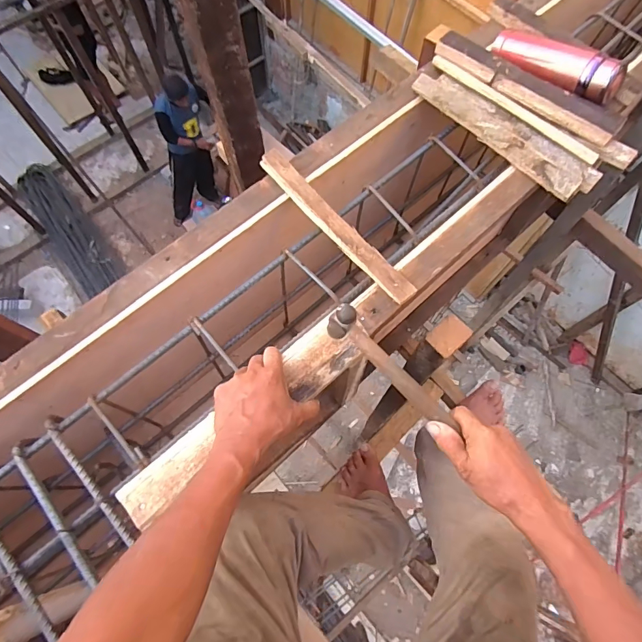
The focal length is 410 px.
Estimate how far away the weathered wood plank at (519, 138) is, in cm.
69.5
